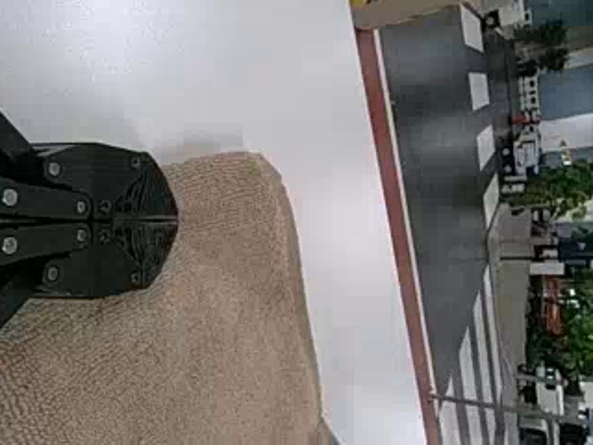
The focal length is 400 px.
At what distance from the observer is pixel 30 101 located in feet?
0.571

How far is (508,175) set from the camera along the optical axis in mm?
8536

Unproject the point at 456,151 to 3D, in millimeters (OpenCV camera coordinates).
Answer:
(1959, -870, 4822)

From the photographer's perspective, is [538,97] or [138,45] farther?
[538,97]

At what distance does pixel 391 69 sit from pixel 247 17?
3.083m

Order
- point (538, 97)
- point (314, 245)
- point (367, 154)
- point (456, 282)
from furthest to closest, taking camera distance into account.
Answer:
point (538, 97)
point (456, 282)
point (367, 154)
point (314, 245)

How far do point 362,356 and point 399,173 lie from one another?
9.124 ft

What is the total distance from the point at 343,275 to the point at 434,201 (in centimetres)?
372.1

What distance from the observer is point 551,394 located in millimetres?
6671

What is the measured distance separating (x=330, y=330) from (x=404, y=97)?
128.76 inches

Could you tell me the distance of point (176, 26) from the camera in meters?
0.236

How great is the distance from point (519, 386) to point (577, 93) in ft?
32.477

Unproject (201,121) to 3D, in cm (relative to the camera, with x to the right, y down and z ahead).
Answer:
(-5.9, -6.2, 24.9)

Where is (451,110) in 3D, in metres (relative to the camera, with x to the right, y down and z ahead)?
(1.846, -1.336, 4.703)

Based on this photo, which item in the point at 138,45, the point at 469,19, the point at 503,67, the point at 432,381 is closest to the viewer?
the point at 138,45

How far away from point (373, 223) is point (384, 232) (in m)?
0.031

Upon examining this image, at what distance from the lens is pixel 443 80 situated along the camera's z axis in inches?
176.86

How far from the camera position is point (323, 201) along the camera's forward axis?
359mm

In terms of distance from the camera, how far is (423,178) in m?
3.597

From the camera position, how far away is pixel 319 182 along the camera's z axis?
0.357 metres

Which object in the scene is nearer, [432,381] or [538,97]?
[432,381]

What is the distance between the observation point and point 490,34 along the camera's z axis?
804.4 cm

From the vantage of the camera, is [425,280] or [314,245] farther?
[425,280]
